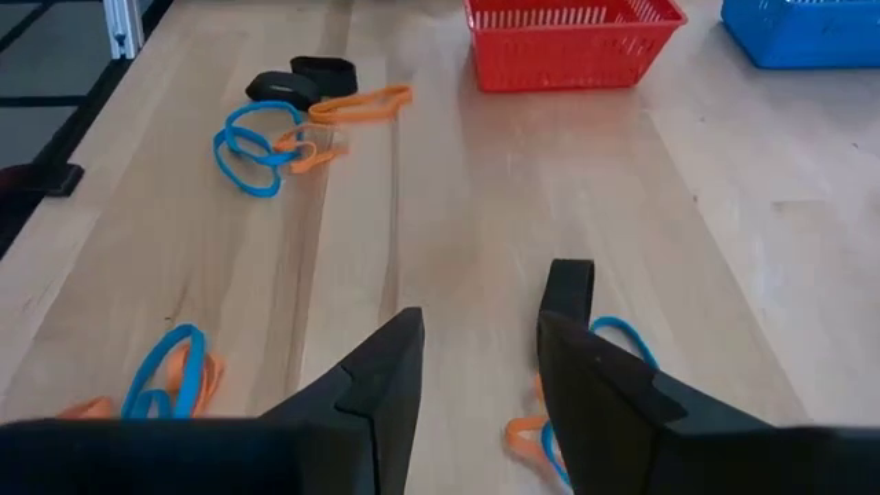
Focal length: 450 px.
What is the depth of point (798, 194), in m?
0.285
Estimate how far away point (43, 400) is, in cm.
20.8
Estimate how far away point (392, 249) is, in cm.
26.0
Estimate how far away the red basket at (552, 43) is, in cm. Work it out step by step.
Actual size ≈ 13.7 cm
Edges: (475, 45), (663, 45)
Size in pixels = 663 − 475 = 188 px
Distance from the camera = focal length × actual size / size in pixels = 450 × 13.7 / 188 = 32.8 cm
